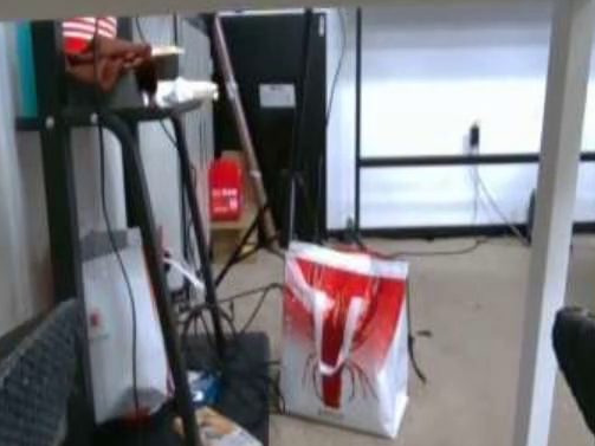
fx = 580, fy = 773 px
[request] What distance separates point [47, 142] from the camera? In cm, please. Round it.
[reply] Approximately 93 centimeters
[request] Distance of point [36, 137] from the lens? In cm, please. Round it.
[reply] Approximately 103 centimeters
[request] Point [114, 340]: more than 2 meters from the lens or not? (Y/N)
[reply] N
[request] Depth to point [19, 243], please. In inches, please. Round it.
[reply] Approximately 38 inches
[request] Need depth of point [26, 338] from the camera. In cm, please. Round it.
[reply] Approximately 10 centimeters
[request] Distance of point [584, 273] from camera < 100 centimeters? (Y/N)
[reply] N
